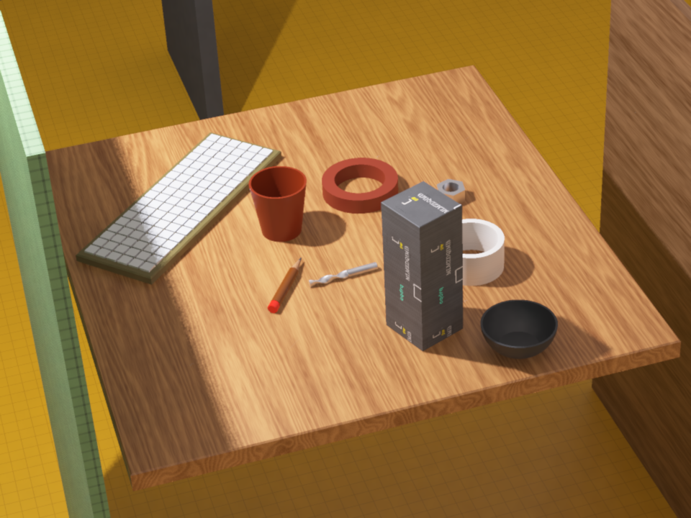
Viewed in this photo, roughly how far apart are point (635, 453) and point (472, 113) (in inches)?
33.33

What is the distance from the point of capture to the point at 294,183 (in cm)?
250.6

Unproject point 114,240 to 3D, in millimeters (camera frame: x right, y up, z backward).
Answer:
(-331, 26, -2493)

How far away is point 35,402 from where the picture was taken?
11.319ft

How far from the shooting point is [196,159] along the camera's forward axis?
265.6cm

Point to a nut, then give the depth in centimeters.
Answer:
(453, 190), 257.3 centimeters

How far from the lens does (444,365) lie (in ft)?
7.423

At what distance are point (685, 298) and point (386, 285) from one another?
76.8 cm

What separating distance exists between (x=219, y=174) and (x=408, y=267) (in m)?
0.494

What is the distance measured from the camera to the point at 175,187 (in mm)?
2595

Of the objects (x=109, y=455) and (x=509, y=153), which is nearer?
(x=509, y=153)

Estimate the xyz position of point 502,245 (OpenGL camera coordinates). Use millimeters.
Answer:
(217, 18, -2392)

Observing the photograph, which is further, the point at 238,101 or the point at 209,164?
the point at 238,101

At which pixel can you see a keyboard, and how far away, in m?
[178, 208], 2.549 m

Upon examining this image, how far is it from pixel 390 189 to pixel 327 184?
0.095 meters

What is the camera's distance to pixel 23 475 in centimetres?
328.2

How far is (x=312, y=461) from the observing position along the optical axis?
3.276m

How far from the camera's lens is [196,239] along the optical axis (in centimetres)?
250.8
